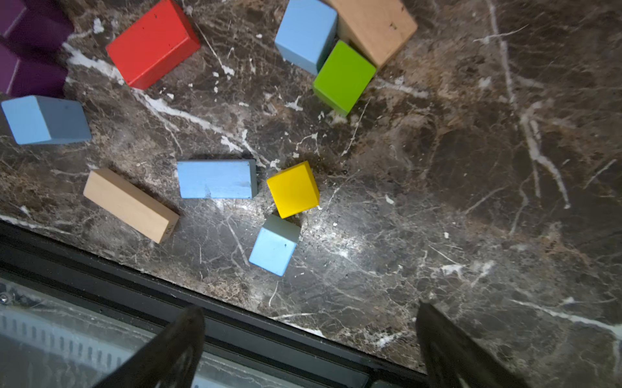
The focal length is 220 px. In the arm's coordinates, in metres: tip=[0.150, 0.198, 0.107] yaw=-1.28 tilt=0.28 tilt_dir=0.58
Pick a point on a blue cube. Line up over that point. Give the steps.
Blue cube: at (307, 30)
Where the gripper would land: (320, 230)
Offset right in the image ≈ -0.008 m
Offset up in the image ≈ 0.133 m
Image right, in the arm's axes = (cos(yaw), sin(yaw)) = (cos(-1.28), sin(-1.28)) = (0.287, -0.958)
Image up, in the arm's axes = (-sin(yaw), cos(yaw)) = (0.958, 0.287)
Move = offset right * image right + offset up * image up = -0.008 * (0.287, -0.958) + 0.133 * (0.958, 0.287) = (0.125, 0.046) m
Target = tip + move = (0.150, 0.198) + (0.125, 0.046) = (0.275, 0.244) m
Length of the move = sqrt(0.125^2 + 0.046^2) = 0.133 m
Lined up already (within 0.02 m)? 0.133 >= 0.02, so no
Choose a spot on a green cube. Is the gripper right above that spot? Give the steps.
Green cube: at (346, 73)
Where the gripper would land: (320, 230)
Offset right in the image ≈ 0.016 m
Offset up in the image ≈ 0.110 m
Image right, in the arm's axes = (cos(yaw), sin(yaw)) = (cos(-1.28), sin(-1.28)) = (0.287, -0.958)
Image up, in the arm's axes = (-sin(yaw), cos(yaw)) = (0.958, 0.287)
Move = offset right * image right + offset up * image up = 0.016 * (0.287, -0.958) + 0.110 * (0.958, 0.287) = (0.110, 0.016) m
Target = tip + move = (0.150, 0.198) + (0.110, 0.016) = (0.260, 0.214) m
Length of the move = sqrt(0.110^2 + 0.016^2) = 0.111 m
Lined up (within 0.02 m)? 0.111 >= 0.02, so no
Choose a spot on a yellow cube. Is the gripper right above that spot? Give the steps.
Yellow cube: at (292, 185)
Where the gripper would land: (320, 230)
Offset right in the image ≈ -0.019 m
Offset up in the image ≈ 0.042 m
Image right, in the arm's axes = (cos(yaw), sin(yaw)) = (cos(-1.28), sin(-1.28)) = (0.287, -0.958)
Image up, in the arm's axes = (-sin(yaw), cos(yaw)) = (0.958, 0.287)
Move = offset right * image right + offset up * image up = -0.019 * (0.287, -0.958) + 0.042 * (0.958, 0.287) = (0.035, 0.030) m
Target = tip + move = (0.150, 0.198) + (0.035, 0.030) = (0.185, 0.228) m
Length of the move = sqrt(0.035^2 + 0.030^2) = 0.046 m
Lined up (within 0.02 m)? 0.046 >= 0.02, so no
